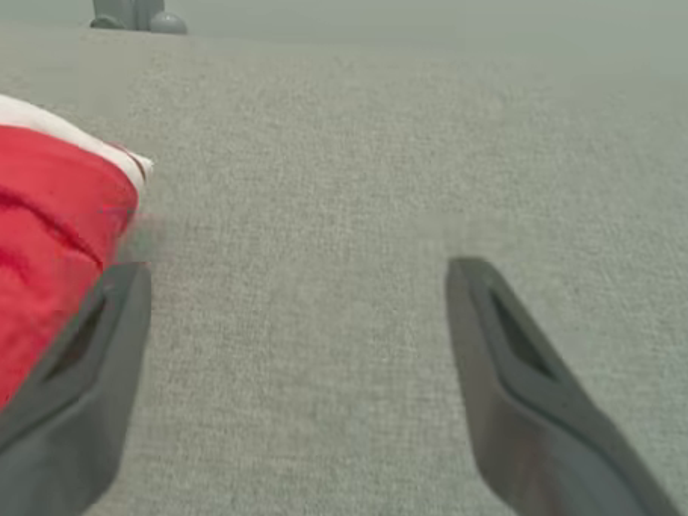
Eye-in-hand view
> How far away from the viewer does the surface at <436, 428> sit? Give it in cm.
approx. 22.8 cm
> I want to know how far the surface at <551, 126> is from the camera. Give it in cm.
approx. 36.9 cm
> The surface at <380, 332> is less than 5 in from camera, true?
nope
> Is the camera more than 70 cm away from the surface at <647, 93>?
nope
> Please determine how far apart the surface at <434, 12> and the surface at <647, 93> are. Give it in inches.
approx. 12.6 in
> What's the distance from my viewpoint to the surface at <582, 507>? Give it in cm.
approx. 7.5 cm
